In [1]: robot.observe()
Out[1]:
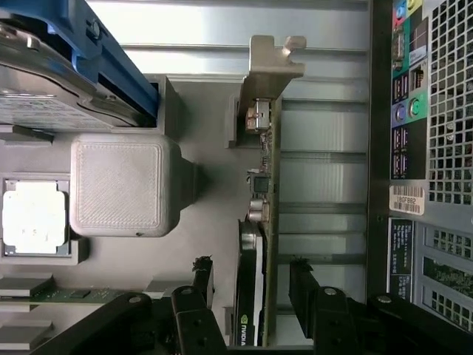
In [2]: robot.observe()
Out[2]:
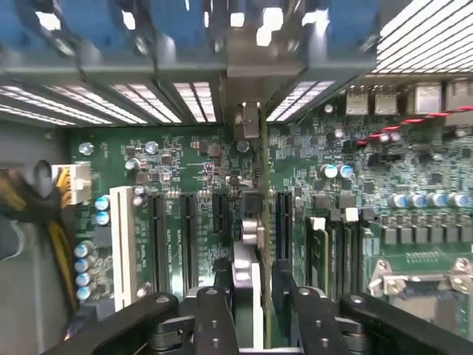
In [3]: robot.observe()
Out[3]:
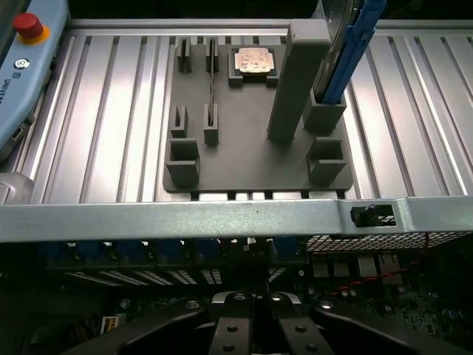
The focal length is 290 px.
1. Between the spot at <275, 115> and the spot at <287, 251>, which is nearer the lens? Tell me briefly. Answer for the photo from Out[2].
Looks like the spot at <275, 115>.
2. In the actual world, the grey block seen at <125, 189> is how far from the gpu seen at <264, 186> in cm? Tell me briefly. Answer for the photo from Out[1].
That's roughly 8.0 cm.
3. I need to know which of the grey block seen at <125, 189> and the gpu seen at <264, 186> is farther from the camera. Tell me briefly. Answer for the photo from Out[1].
The farther one is the gpu.
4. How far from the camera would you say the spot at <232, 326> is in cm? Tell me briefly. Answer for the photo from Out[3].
8.5 cm, roughly.
